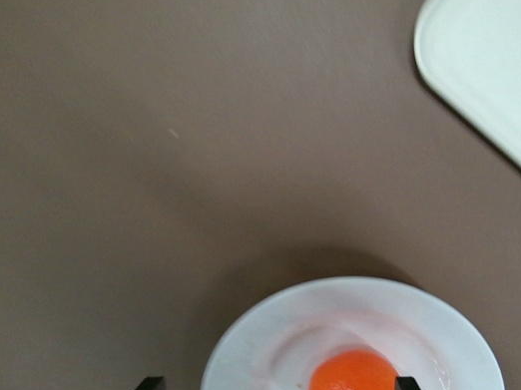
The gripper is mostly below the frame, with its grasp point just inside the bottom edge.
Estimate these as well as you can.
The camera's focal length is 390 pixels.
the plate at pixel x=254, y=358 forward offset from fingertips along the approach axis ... 5.1 in.
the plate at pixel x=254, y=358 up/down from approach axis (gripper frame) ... 1.6 in down.
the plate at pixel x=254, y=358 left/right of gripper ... Left.
